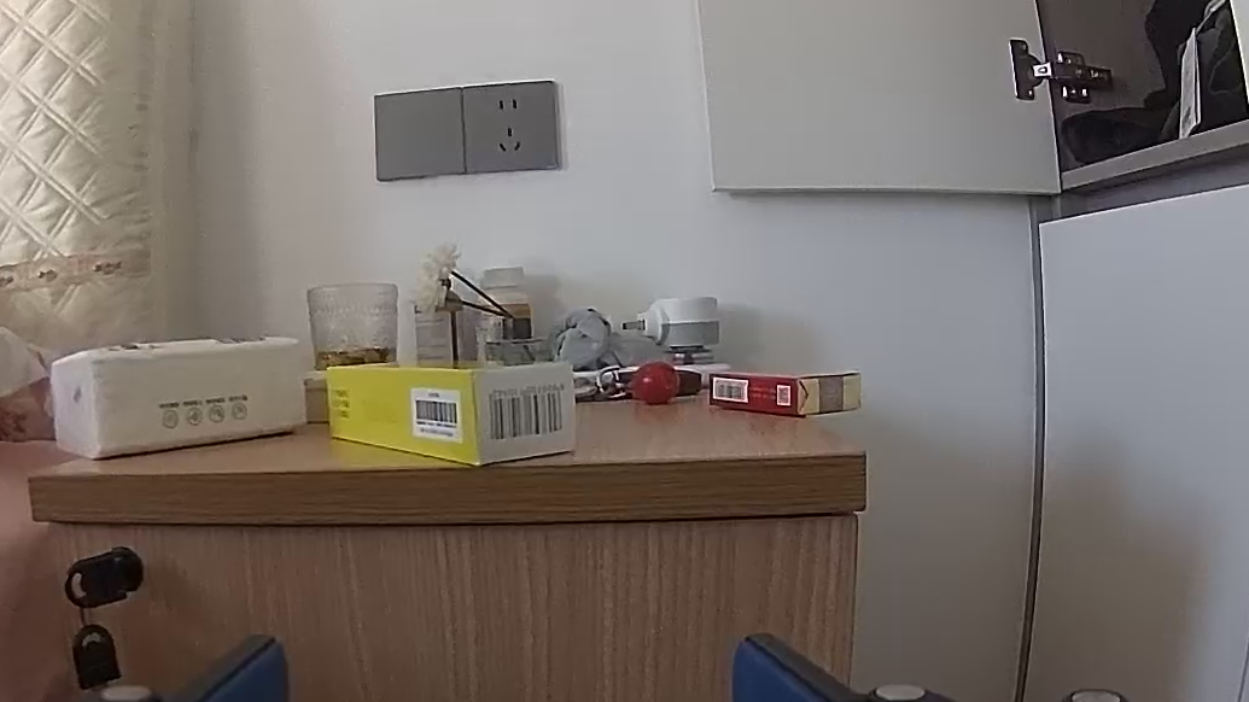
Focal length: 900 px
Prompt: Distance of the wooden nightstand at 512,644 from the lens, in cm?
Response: The wooden nightstand at 512,644 sits about 39.3 cm away.

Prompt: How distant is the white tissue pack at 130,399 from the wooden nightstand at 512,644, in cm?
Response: My estimate is 24.2 cm.

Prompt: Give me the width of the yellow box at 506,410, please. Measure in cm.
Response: Probably around 3.9 cm.

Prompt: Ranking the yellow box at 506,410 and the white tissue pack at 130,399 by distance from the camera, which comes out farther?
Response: The white tissue pack is the more distant one.

